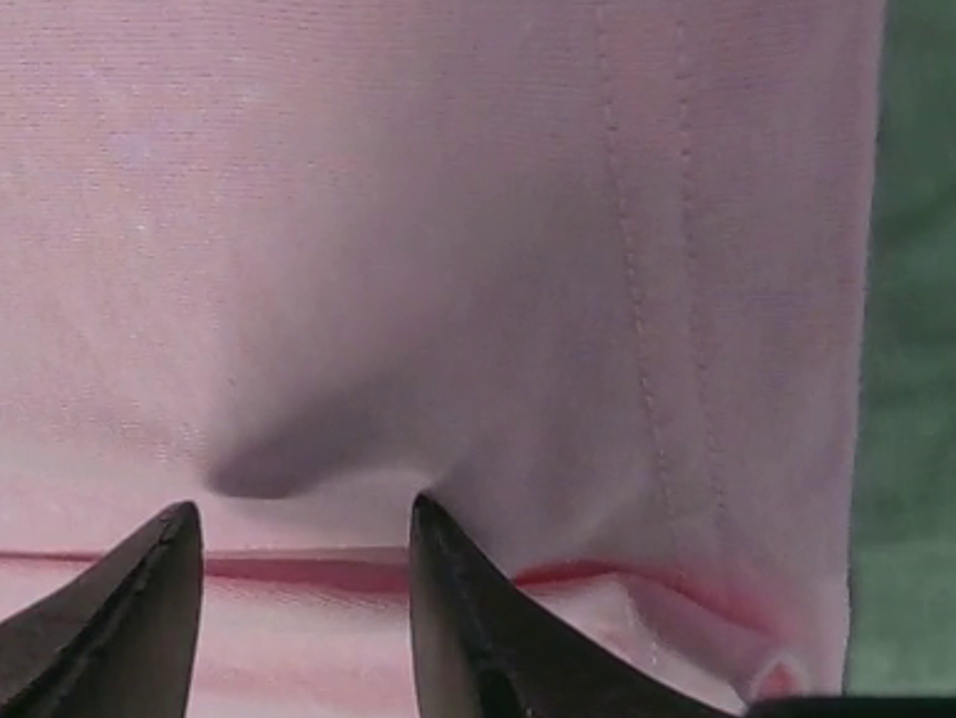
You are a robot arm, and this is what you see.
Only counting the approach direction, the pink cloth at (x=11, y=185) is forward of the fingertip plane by 2 cm.
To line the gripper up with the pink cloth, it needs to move 4 cm to the left.
